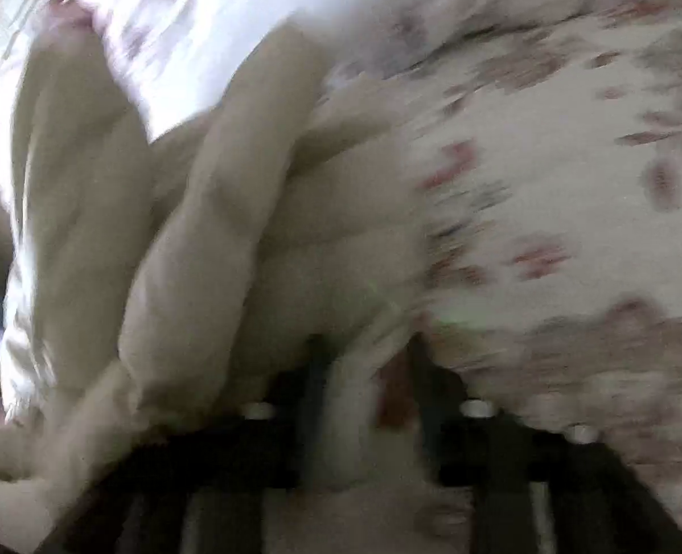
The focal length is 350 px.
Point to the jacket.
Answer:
(209,241)

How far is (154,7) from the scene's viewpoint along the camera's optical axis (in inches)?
10.09

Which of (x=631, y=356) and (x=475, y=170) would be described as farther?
(x=475, y=170)

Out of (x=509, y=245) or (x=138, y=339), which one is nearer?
(x=138, y=339)

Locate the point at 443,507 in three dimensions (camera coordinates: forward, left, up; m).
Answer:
(0.113, -0.038, -0.092)

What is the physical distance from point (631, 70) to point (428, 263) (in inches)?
9.21

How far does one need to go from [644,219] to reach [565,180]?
0.173 feet

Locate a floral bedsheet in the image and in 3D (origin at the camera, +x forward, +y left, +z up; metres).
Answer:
(623,228), at (0.131, -0.139, 0.022)

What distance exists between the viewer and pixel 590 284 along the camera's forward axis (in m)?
0.131

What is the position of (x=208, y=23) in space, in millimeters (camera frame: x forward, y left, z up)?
(258, 135, 244)

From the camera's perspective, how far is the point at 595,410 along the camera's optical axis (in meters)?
0.105

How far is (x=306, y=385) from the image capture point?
0.311 ft

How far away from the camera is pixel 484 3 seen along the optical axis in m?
0.222

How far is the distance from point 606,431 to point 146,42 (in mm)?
499

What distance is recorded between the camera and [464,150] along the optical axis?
8.55 inches

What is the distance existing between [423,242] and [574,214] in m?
0.087

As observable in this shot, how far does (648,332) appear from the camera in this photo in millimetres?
105

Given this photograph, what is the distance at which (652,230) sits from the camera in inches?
4.76

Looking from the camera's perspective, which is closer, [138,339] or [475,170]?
[138,339]
